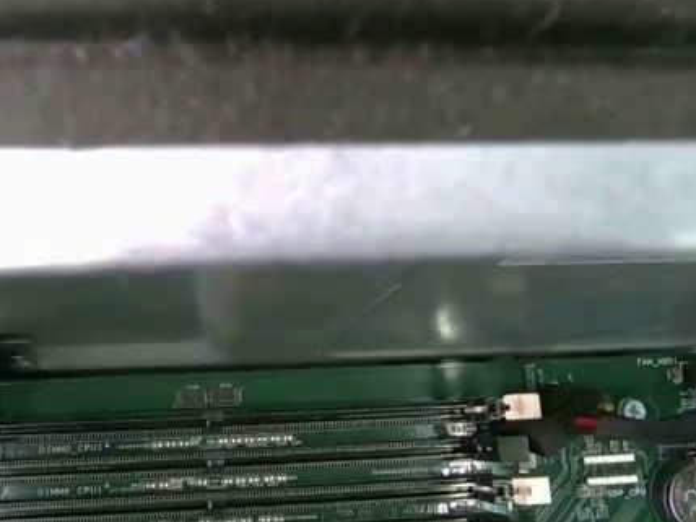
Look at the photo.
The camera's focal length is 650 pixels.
(1) Compute the depth of the point at (x=622, y=404) in camera coordinates. In cm, please. Number only.
Solution: 18.7
(2) How far away from the viewer does the point at (x=431, y=457) sit (cm)? Number only.
Solution: 17.1
(3) is the point at (x=287, y=470) more distant from the lens than the point at (x=264, y=62)
(Y/N)
Solution: Y
(4) From the point at (x=555, y=360), how far is the point at (x=421, y=514) (cm)? Number only.
Solution: 5.8
(5) i need the depth for the point at (x=421, y=514)
In cm, please. Number only.
Solution: 16.8
